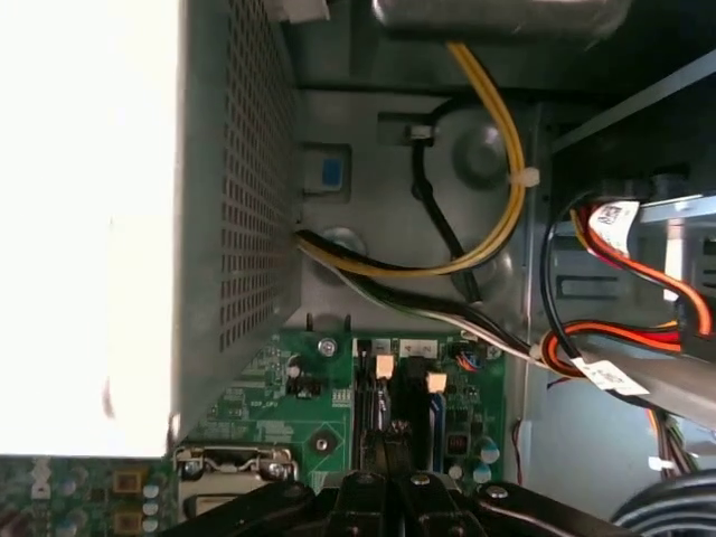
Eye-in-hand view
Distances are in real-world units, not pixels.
the point at (293, 19) → the point at (143, 356) length = 100 millimeters.
the point at (452, 170) to the pale power supply located at (102, 224) straight line = 176 millimeters.
measured distance the point at (666, 110) to the point at (215, 150) = 132 millimeters.
camera range to the pale power supply located at (102, 224) = 49 millimeters.
nearest to cam (the point at (656, 145)|the point at (215, 150)) = The point at (215, 150).
the point at (656, 145) distance from the point at (301, 55) = 127 millimeters.
